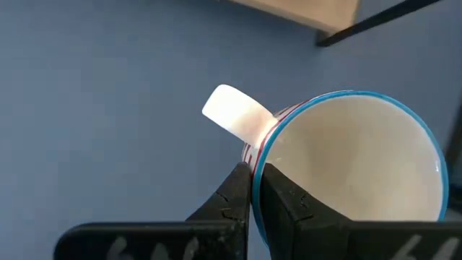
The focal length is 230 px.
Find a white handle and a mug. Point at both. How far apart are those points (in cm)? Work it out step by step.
White handle: at (232, 109), depth ≈ 10.2 cm
Mug: at (347, 141), depth ≈ 12.6 cm
Difference in the image plane ≈ 6.4 cm
Depth difference = 12.6 - 10.2 = 2.4 cm
Total distance = sqrt(difference in the image plane^2 + depth difference^2) = sqrt(6.4^2 + 2.4^2) = 6.8 cm
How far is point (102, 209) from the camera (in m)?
0.208
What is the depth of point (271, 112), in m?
0.226
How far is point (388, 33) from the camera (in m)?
0.236
